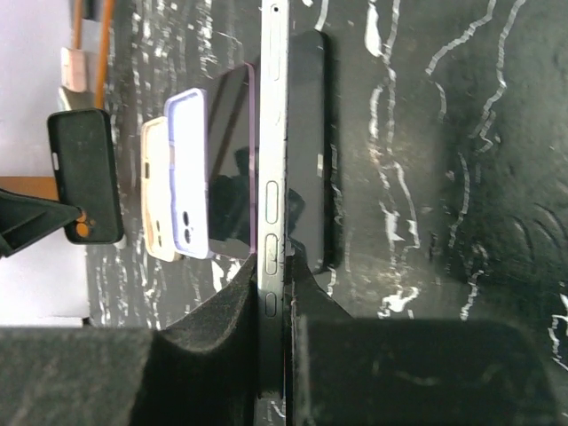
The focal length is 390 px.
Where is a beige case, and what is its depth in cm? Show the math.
Position in the image: (154, 132)
Opposite edges: (150, 121), (163, 259)
Size in the image = √((163 - 150)² + (259 - 121)²) = 139 px
True size ≈ 15.8 cm
Distance = focal length · true size / size in the image = 390 · 15.8 / 139 = 44.3 cm
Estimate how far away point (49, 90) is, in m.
0.748
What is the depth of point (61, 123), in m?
0.519
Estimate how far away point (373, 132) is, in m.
0.203
